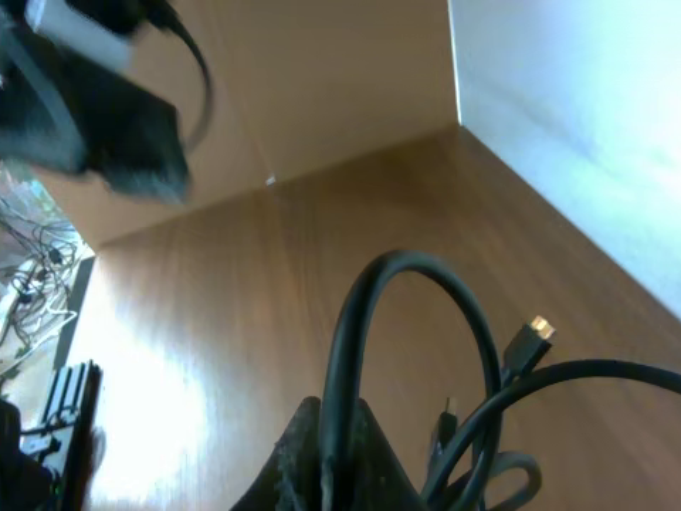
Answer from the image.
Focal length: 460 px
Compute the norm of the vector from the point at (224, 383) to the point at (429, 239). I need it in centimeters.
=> roughly 38.1 cm
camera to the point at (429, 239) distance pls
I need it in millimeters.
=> roughly 746 mm
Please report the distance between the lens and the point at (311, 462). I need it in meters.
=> roughly 0.068 m
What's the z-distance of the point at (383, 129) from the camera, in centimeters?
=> roughly 96.8 cm
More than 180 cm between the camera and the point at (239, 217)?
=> no
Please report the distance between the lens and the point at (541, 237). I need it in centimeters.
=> roughly 69.3 cm
